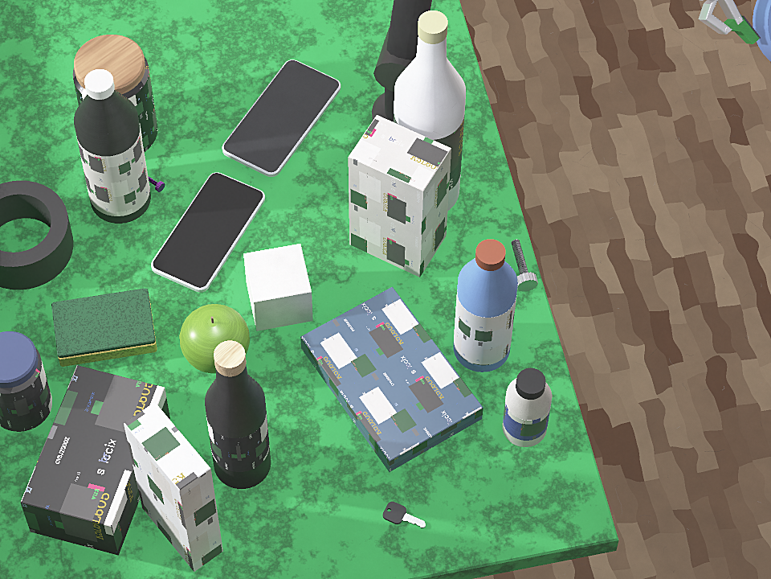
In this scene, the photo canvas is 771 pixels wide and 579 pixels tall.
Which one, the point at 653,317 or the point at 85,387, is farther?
the point at 653,317

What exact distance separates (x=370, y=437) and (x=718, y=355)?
1.230 m

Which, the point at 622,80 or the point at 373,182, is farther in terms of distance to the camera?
the point at 622,80

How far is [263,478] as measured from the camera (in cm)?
212.8

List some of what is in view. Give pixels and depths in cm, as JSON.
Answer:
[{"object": "bottle", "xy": [237, 420], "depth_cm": 200.4}]

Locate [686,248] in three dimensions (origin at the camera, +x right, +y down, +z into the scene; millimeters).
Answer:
(492, -68, 3344)

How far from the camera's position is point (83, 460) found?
81.26 inches

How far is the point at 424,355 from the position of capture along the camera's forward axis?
2.181 m

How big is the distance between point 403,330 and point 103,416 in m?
0.337

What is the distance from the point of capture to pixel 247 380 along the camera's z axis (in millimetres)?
1983

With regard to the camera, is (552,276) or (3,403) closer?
(3,403)

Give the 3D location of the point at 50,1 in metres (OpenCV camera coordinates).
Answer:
(-0.404, -0.347, 2.463)

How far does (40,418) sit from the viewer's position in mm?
2150

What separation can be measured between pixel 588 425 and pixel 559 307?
0.709 ft

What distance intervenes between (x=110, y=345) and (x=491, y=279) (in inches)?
16.70

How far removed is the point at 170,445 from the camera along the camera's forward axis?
1940 mm

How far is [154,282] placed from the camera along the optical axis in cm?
225.7

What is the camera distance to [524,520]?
6.924 feet
